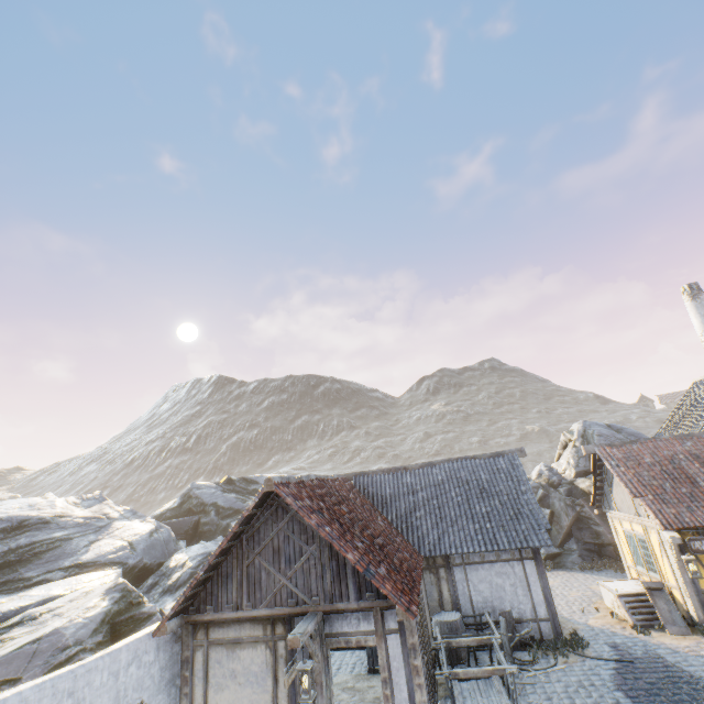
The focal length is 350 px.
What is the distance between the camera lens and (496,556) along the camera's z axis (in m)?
12.4

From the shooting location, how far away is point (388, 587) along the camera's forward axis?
750 cm

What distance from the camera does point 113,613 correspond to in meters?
11.3

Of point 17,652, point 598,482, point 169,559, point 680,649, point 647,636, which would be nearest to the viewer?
point 17,652

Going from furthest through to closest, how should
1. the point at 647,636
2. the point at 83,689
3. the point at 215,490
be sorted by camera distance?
the point at 215,490, the point at 647,636, the point at 83,689

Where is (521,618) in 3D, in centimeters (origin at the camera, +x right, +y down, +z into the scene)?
(551, 864, 1141)

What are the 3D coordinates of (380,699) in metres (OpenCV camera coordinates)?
(0.78, 9.61, 9.74)

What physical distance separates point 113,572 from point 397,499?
1295cm

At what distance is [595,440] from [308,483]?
19.1m

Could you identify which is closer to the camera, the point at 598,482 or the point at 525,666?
the point at 525,666

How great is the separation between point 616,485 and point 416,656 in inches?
460

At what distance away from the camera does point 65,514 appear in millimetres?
20172

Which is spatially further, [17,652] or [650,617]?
[650,617]

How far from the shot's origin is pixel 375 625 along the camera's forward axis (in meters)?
8.04

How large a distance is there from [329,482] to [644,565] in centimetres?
1250

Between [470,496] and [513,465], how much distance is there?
2300 mm

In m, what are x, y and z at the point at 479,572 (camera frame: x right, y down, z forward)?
(4.49, 7.79, 12.44)

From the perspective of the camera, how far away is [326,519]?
28.7 feet

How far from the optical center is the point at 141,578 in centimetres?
1778

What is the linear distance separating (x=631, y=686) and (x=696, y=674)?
177 centimetres

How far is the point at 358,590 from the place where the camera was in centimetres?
816

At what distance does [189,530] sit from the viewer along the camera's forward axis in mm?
24922

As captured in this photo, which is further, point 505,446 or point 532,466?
point 505,446
